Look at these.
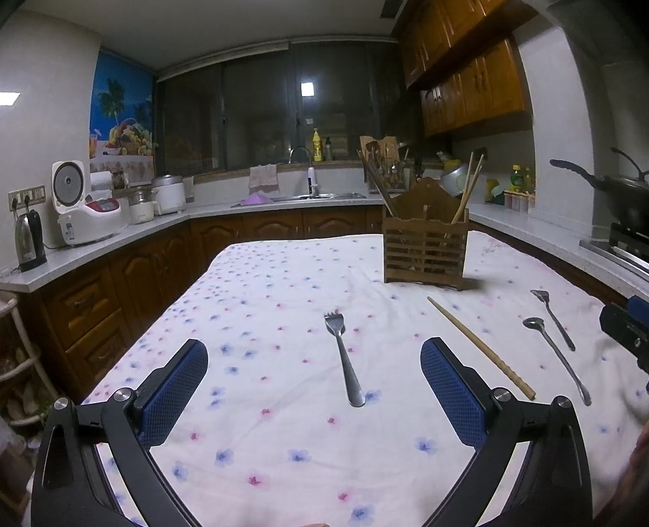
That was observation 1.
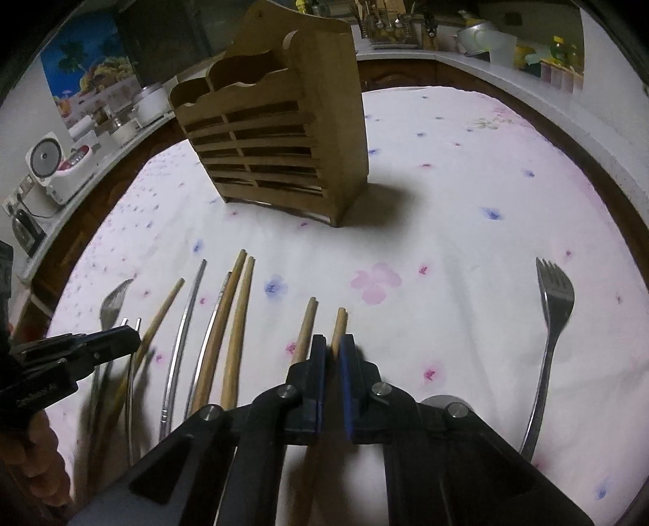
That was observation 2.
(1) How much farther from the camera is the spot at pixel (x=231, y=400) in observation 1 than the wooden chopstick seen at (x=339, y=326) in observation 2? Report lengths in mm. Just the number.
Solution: 71
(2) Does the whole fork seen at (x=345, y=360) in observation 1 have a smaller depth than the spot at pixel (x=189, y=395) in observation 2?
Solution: no
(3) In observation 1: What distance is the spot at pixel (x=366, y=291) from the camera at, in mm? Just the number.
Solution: 420
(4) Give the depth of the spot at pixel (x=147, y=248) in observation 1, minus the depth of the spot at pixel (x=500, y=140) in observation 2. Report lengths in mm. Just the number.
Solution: 815
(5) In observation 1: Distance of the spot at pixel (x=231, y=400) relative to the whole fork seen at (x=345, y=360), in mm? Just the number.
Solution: 124
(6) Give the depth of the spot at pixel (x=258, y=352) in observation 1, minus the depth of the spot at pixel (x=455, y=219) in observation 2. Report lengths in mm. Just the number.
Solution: 116
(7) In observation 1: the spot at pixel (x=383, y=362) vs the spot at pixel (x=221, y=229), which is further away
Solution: spot at pixel (x=221, y=229)
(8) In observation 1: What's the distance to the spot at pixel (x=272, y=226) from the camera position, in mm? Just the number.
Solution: 1452
